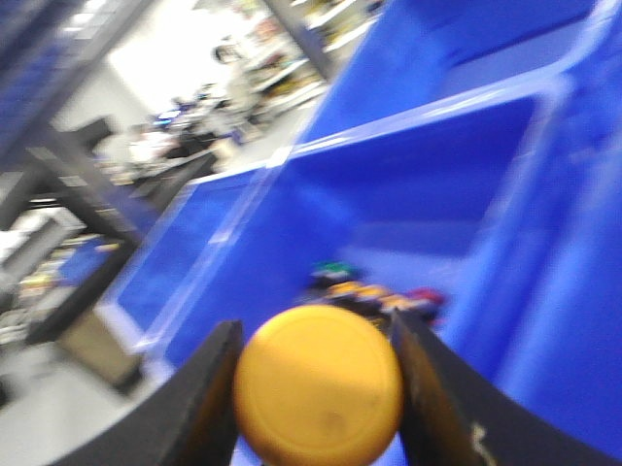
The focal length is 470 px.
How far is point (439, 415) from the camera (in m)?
0.080
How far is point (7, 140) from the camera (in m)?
0.903
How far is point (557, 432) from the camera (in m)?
0.068
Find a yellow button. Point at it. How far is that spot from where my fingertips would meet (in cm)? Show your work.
Where the fingertips would meet: pixel (317, 352), depth: about 11.7 cm
Yellow button: pixel (318, 395), depth: about 9.3 cm
Ahead = object depth - fingertip depth = 9.3 - 11.7 = -2.4 cm
Right of the fingertips: about 0.0 cm
Down from the fingertips: about 0.2 cm
Distance = sqrt(ahead^2 + right^2 + down^2) = sqrt((-2.4)^2 + 0.0^2 + 0.2^2) = 2.4 cm
